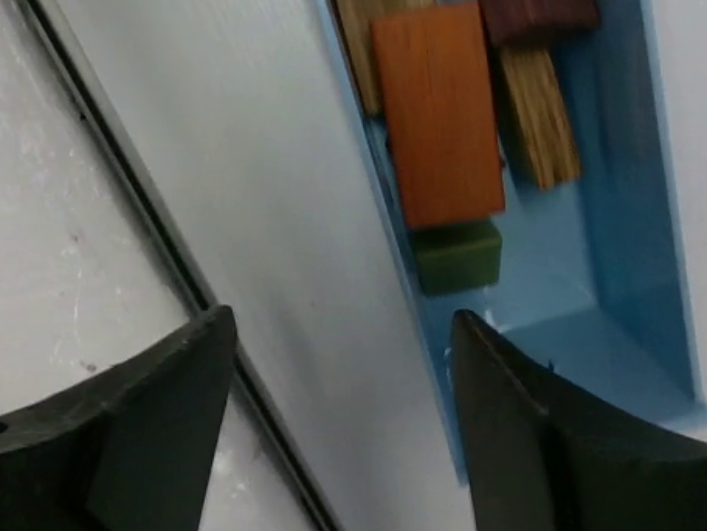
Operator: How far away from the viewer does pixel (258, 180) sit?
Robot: 22.4 centimetres
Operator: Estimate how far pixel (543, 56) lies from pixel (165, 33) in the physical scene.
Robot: 12.6 centimetres
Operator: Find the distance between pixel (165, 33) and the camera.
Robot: 20.7 centimetres
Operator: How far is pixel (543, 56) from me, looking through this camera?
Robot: 17.8 centimetres
